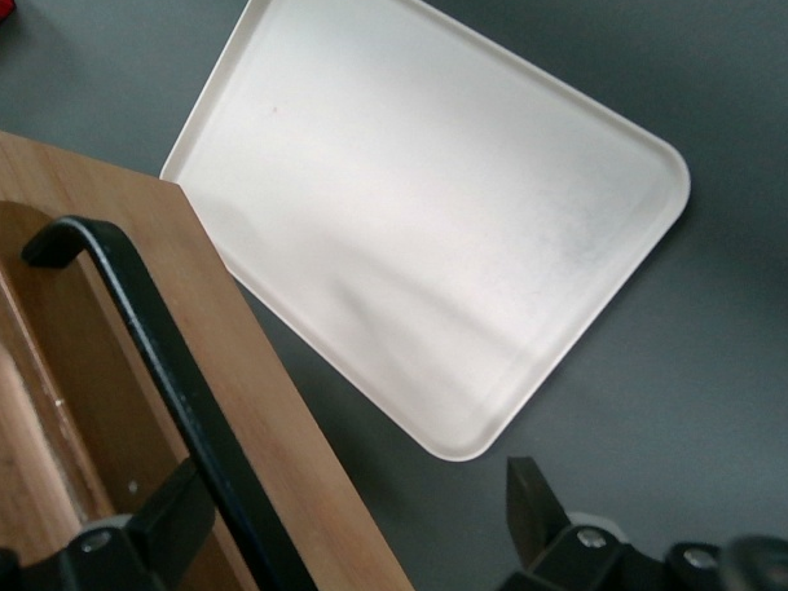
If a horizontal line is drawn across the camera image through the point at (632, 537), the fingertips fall above it.
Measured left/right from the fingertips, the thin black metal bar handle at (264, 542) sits 0.020 m left.
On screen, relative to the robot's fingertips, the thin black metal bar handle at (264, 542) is lower.
